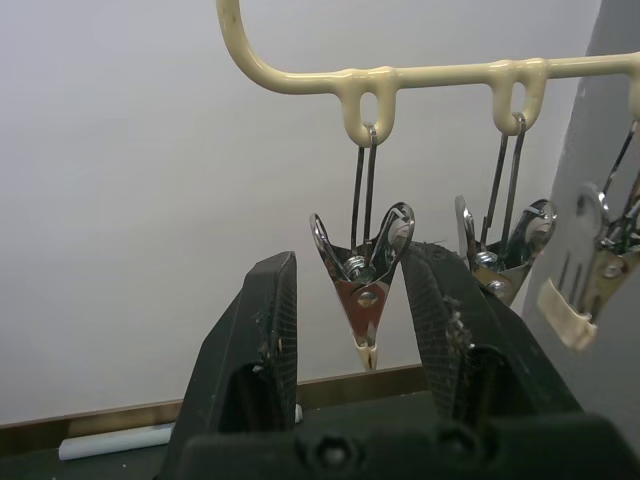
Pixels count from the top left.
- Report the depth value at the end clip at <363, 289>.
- 11.4 centimetres
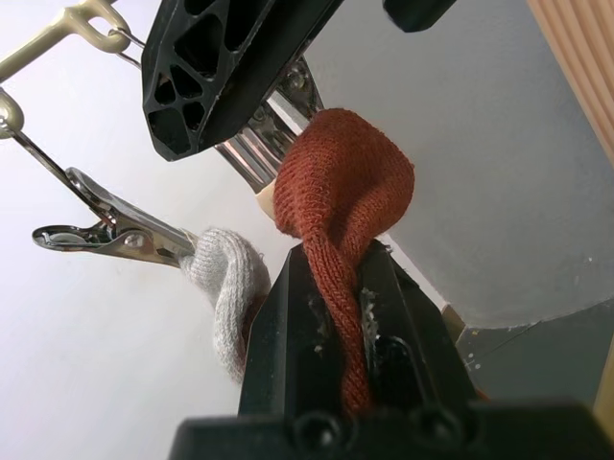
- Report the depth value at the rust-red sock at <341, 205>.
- 8.6 centimetres
